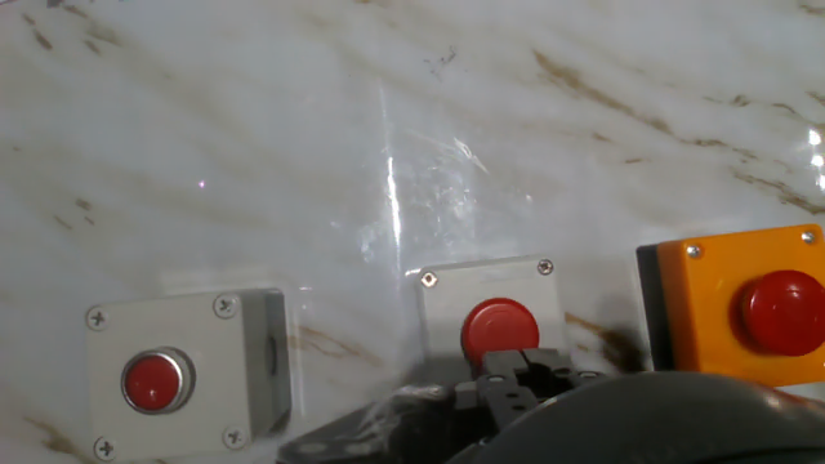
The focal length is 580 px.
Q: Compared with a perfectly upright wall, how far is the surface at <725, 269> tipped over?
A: 86 degrees
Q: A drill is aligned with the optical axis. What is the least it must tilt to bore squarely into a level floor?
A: 4 degrees
